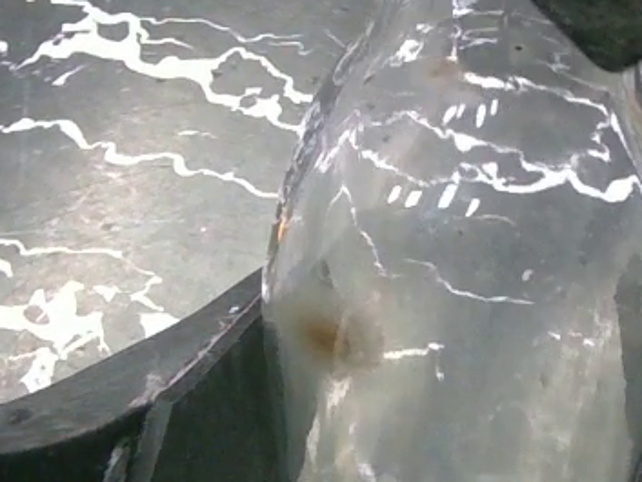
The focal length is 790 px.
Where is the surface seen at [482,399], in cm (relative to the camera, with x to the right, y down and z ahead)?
(1.9, 1.8, 9.1)

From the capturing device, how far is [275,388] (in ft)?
0.392

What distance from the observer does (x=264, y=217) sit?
0.284 m

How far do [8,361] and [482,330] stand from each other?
22.3 centimetres

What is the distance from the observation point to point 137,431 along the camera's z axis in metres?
0.081

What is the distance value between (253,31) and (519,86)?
0.762 ft

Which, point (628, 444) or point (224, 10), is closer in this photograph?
point (628, 444)

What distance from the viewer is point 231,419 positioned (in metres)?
0.109

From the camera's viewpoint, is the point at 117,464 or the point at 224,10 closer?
the point at 117,464

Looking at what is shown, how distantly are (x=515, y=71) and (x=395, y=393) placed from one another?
0.040m

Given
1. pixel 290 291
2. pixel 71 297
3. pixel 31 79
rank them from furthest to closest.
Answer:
1. pixel 31 79
2. pixel 71 297
3. pixel 290 291

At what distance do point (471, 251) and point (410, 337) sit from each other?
13 mm

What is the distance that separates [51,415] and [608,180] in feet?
0.206

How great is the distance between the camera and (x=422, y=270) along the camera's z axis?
89 mm

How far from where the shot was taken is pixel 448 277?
0.088 metres

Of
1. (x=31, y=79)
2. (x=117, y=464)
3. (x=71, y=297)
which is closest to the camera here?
(x=117, y=464)

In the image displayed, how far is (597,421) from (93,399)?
5.7 centimetres

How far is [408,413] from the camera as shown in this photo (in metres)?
0.094

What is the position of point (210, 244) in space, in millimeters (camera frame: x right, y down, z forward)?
(-36, 1, 283)

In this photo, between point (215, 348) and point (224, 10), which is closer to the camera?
point (215, 348)

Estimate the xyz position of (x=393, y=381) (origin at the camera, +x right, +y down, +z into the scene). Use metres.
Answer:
(0.009, 0.016, 0.094)

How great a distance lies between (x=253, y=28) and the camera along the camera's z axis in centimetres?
30.5

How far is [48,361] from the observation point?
0.277m
